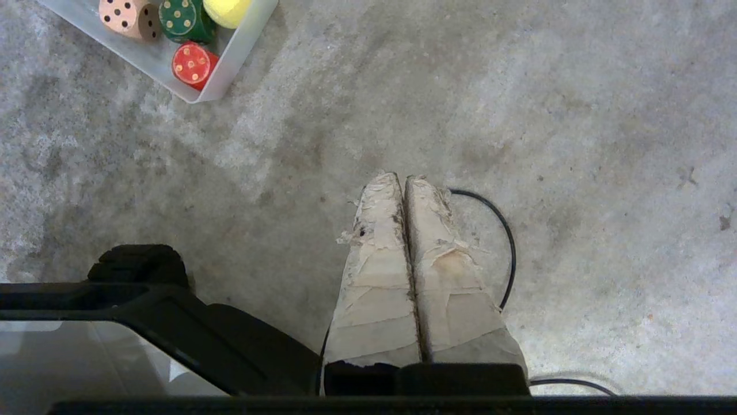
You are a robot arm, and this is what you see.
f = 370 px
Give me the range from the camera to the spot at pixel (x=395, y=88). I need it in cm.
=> Estimated at 49.0 cm.
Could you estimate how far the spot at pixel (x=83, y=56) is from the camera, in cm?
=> The camera is 50.3 cm from the spot at pixel (x=83, y=56).
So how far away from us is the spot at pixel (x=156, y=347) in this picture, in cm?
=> 29.4 cm from the camera.
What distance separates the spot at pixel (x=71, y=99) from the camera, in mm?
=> 514 mm from the camera.
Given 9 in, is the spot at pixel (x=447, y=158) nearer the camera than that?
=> No.
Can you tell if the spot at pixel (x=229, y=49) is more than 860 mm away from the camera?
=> No.
